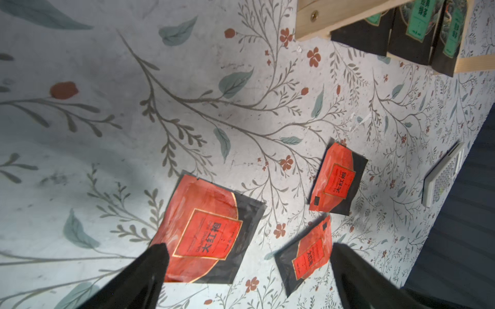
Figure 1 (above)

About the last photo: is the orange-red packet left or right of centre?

right

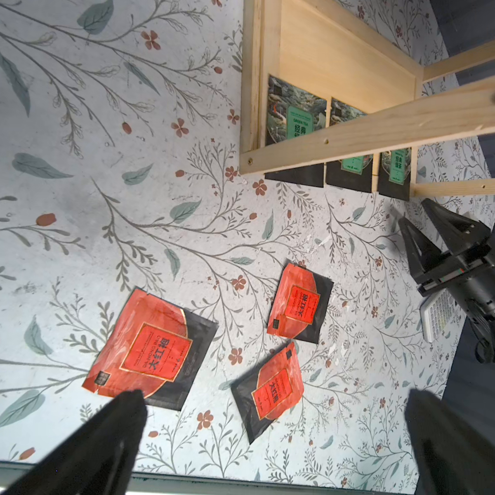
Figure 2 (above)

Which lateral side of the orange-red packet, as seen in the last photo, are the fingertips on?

right

